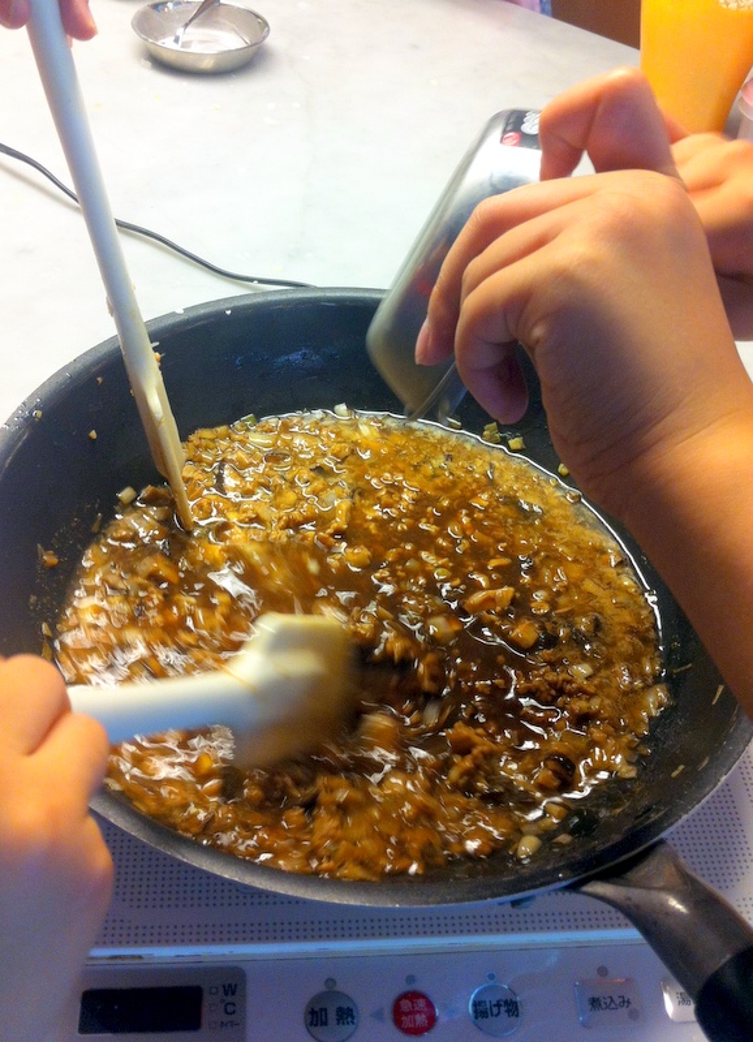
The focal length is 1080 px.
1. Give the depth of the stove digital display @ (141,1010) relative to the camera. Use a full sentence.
From the viewpoint of this photo, the stove digital display @ (141,1010) is 0.353 m away.
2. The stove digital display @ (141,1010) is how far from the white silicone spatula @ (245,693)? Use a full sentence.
Between the white silicone spatula @ (245,693) and the stove digital display @ (141,1010), the distance is 0.107 m.
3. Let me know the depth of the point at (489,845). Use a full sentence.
From the lens, the point at (489,845) is about 0.397 m away.
